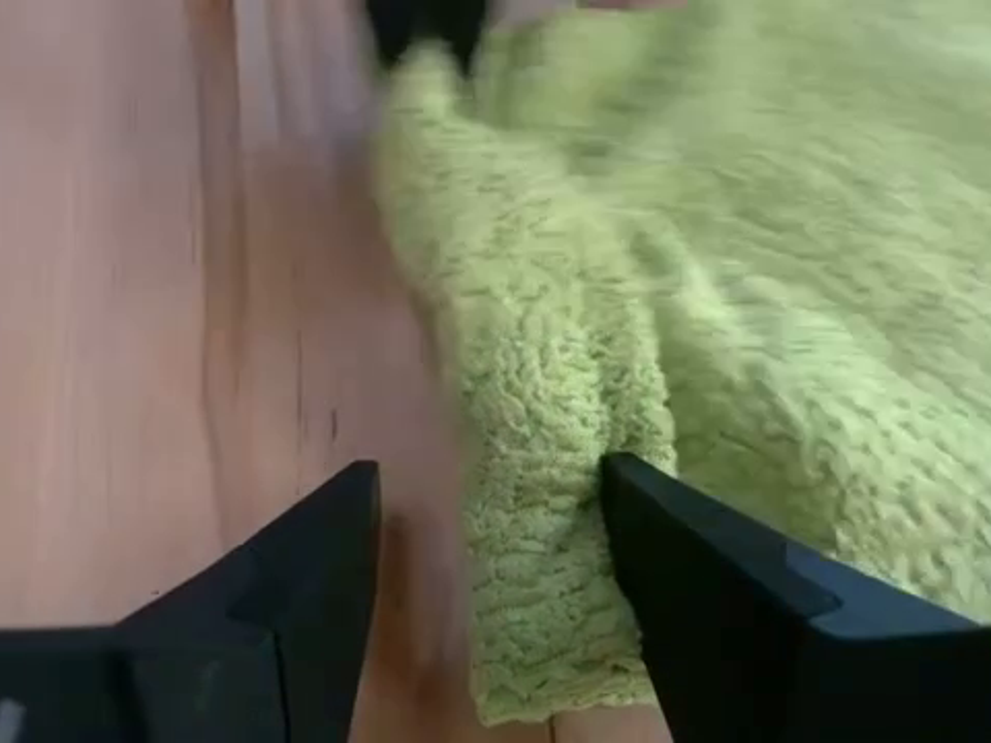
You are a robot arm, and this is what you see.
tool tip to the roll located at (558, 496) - 1.1 centimetres
